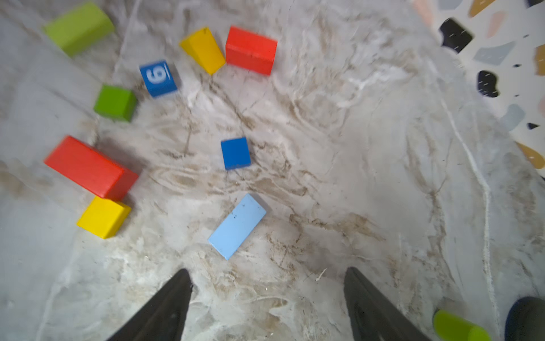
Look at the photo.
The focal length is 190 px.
Estimate the position of the green cylinder with respect to the gripper's fingertips: three numbers x, y, z in millimetres, camera axes x right, y down, z forward.

207, 116, 117

